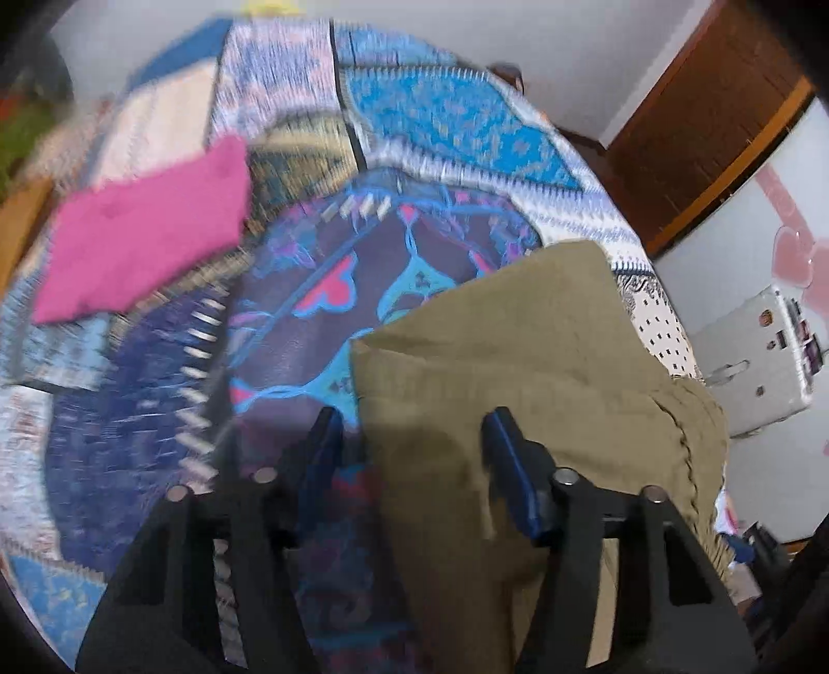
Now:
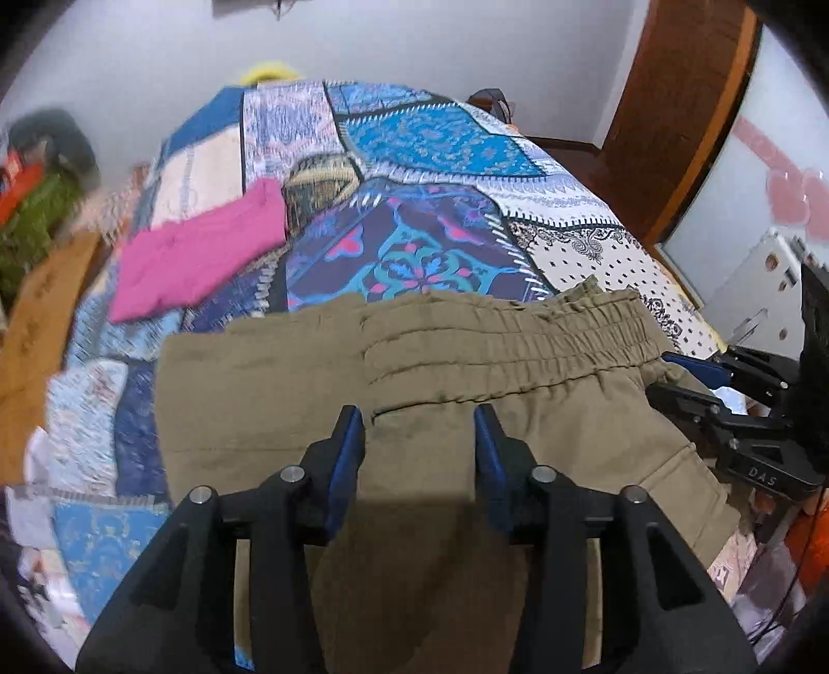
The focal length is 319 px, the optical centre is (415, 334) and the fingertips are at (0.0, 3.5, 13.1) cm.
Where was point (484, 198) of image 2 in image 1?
[525, 222]
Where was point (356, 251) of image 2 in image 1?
[345, 302]
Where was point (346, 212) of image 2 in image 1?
[336, 224]
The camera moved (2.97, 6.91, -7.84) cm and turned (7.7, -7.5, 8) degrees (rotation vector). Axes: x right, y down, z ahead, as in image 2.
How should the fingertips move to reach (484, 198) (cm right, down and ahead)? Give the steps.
Same point in image 1: (525, 222)
Lens distortion: small
Corrected for the turn = (525, 222) rotated by (-7.7, 7.5, -8) degrees = (554, 247)
Shift in x = 554 - 484 = 70 px
Pixels from centre = 554 - 415 = 139 px
Depth = (focal length * move right - pixels from centre * move ahead) / shift = (319 * 2.97 - 139 * (-7.84)) / 70 = (947.43 - (-1089.76)) / 70 = 2037.19 / 70 = 29.1 cm
Right of the camera ~ 6.8 cm
Down from the camera ~ -13.5 cm
From the fingertips = (right, down, depth) - fingertips = (6.8, -13.5, 29.1) - (0.0, 3.5, 13.1) = (6.8, -17.0, 16.0) cm
Would closing now pinch that exact spot? no
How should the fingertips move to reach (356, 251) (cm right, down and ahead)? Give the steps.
Same point in image 1: (345, 302)
Lens distortion: small
Corrected for the turn = (345, 302) rotated by (-7.7, 7.5, -8) degrees = (387, 352)
Shift in y = 352 - 251 = 101 px
Pixels from centre = 352 - 334 = 18 px
Depth = (focal length * move down - pixels from centre * move ahead) / shift = (319 * 6.91 - 18 * (-7.84)) / 101 = (2204.29 - (-141.12)) / 101 = 2345.41 / 101 = 23.2 cm
Right of the camera ~ -4.5 cm
Down from the camera ~ -6.2 cm
From the fingertips = (right, down, depth) - fingertips = (-4.5, -6.2, 23.2) - (0.0, 3.5, 13.1) = (-4.5, -9.7, 10.1) cm
Would closing now pinch that exact spot? no
